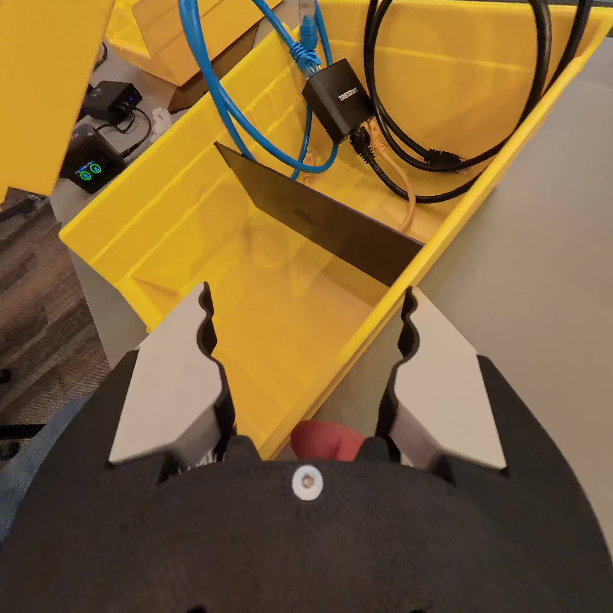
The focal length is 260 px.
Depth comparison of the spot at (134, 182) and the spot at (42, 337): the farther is the spot at (42, 337).
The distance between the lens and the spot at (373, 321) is 0.12 metres.
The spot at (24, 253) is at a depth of 1.66 metres.
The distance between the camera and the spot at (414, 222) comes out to 0.22 metres.
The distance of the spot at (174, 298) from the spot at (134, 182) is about 0.10 metres.
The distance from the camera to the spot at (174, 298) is 0.25 metres.
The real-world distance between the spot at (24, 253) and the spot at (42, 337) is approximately 0.75 metres.
